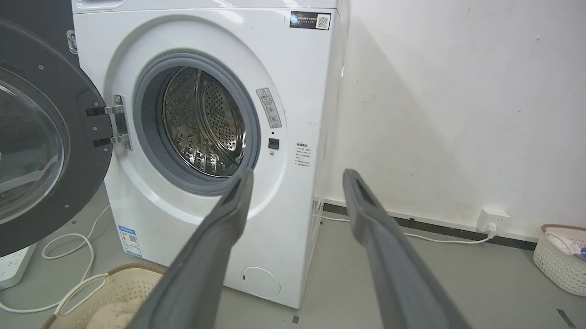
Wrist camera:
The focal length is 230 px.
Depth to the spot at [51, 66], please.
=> 413mm
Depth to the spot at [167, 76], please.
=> 536mm
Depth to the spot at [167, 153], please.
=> 613mm
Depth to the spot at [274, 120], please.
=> 454mm
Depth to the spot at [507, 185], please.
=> 838mm
